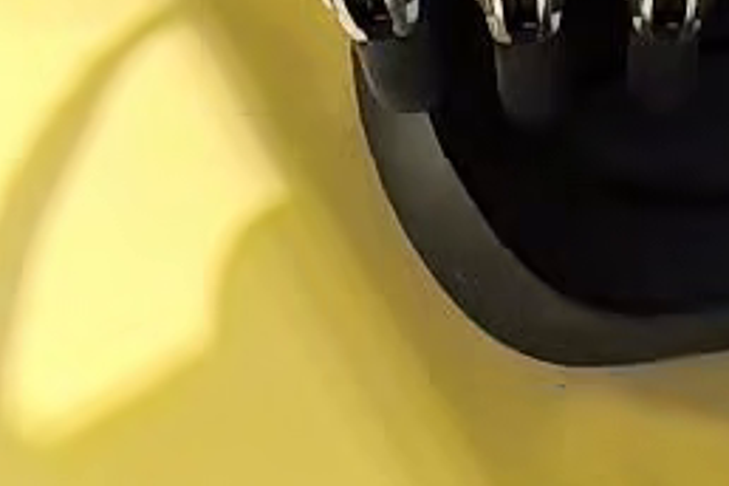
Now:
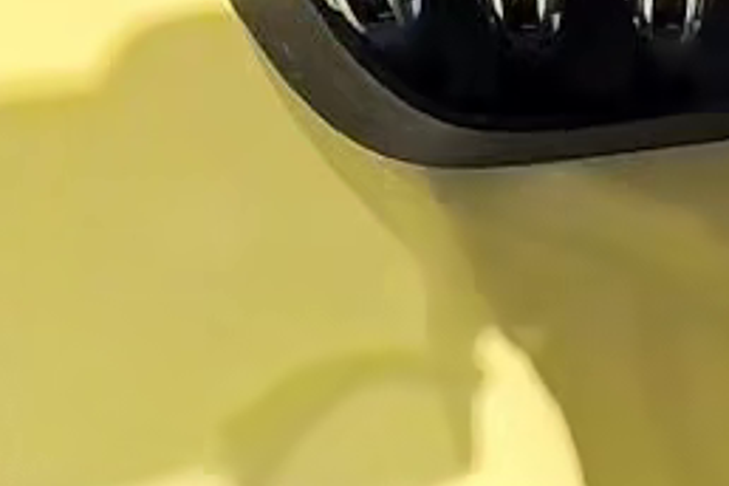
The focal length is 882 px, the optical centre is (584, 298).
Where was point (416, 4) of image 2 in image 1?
on the gripper
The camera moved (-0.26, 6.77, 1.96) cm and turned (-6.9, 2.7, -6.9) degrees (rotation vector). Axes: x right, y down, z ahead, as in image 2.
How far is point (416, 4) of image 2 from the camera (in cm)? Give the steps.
Match in image 1: it moves with the camera, so can't triangulate
Depth ~ 12.8 cm
